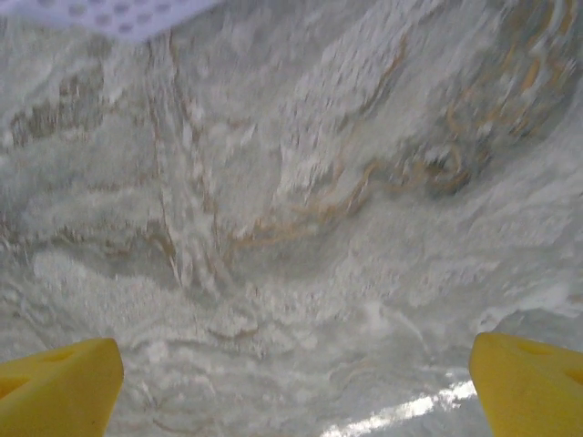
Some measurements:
Tell me the distance between the camera and the spot at (373, 371). -> About 7.8 inches.
What's the distance between the spot at (184, 18) and the spot at (96, 86)? -> About 3.5 inches.
how far the spot at (538, 373) from the spot at (347, 268) -> About 5.1 inches.
how far is it the spot at (454, 195) to the spot at (373, 371) -> About 4.2 inches.
How much distance separates the camera from the spot at (507, 245)? -> About 6.4 inches.
Tell me the distance from the viewpoint to the spot at (184, 18). -> About 8.5 inches.
How far does the camera sit from the spot at (96, 86)? -> About 10.0 inches.
